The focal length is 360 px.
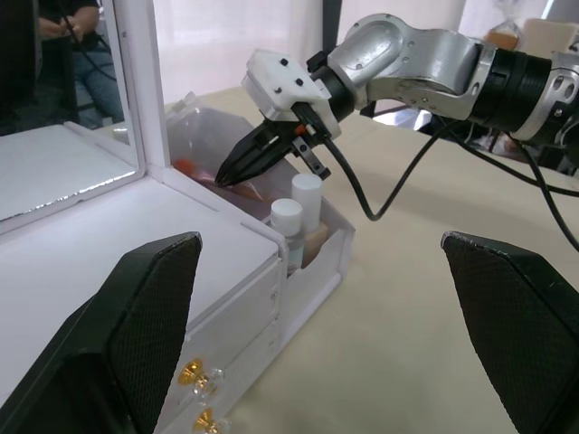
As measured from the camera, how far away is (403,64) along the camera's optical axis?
0.278 meters

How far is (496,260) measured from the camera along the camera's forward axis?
0.254ft

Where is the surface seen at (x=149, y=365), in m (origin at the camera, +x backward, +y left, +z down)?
(-0.068, 0.027, 0.029)

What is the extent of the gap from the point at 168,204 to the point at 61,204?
6.9 centimetres

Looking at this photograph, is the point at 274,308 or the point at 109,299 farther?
the point at 274,308

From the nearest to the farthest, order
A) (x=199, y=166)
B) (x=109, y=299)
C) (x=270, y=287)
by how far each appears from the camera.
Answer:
(x=109, y=299) → (x=270, y=287) → (x=199, y=166)

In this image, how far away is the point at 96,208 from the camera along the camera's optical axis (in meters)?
0.245

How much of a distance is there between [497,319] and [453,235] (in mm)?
27

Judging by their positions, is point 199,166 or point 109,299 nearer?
point 109,299

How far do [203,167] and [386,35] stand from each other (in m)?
0.205

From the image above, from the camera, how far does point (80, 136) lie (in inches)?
11.87

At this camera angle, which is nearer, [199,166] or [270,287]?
[270,287]

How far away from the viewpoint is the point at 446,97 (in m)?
0.277

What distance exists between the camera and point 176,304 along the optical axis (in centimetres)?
8.3

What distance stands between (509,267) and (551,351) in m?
0.017

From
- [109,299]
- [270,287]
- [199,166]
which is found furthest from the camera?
[199,166]

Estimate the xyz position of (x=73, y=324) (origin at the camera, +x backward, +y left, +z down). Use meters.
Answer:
(-0.060, 0.037, 0.019)

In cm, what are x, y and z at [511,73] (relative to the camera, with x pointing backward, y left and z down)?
(-26.5, -16.8, -10.6)

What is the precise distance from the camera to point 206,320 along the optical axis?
0.173 metres

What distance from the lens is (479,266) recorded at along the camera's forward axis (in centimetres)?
8.4

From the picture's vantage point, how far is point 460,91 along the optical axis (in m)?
0.272

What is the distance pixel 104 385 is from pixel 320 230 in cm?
25.3

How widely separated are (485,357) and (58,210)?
0.846 ft
